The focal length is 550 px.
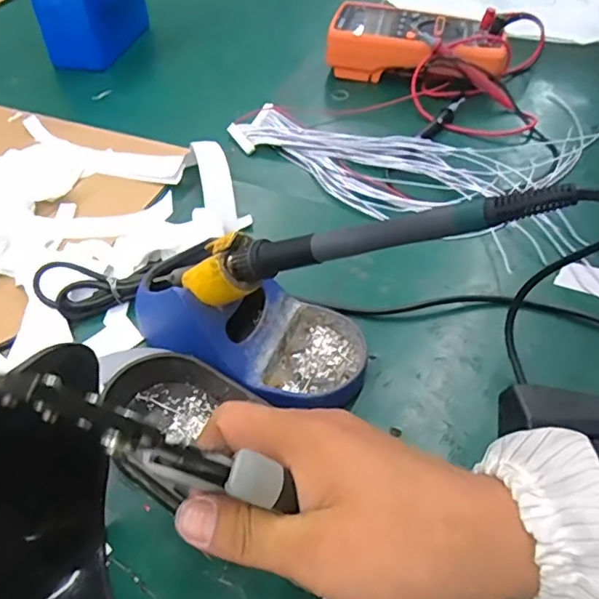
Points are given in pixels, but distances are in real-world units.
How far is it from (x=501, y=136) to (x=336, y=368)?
12.74 inches

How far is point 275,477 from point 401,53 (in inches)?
19.88

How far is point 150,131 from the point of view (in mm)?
604

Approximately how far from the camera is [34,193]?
479 millimetres

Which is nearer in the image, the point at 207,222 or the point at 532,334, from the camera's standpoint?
the point at 532,334

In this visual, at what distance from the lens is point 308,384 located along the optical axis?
350 millimetres

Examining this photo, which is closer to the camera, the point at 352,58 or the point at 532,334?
the point at 532,334

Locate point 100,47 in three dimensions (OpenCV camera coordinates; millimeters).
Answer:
(-228, -287, 628)

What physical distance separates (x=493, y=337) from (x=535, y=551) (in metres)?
0.20

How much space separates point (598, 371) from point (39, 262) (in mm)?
406

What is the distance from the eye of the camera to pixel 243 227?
460 millimetres

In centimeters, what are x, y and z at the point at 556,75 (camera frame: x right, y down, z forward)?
(27.1, -23.7, 61.6)

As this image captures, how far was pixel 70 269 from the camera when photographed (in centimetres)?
40.2

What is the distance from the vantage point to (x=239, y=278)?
31.7cm

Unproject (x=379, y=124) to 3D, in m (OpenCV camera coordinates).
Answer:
(0.079, -0.174, 0.565)

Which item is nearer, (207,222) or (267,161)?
(207,222)

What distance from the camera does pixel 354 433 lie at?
0.715 feet

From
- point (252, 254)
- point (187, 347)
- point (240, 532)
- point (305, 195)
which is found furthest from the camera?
point (305, 195)

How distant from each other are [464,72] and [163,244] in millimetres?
347

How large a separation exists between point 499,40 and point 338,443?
509mm

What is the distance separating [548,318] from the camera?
0.39 m

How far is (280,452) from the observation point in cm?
21.1

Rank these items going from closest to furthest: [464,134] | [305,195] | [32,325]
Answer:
[32,325] < [305,195] < [464,134]
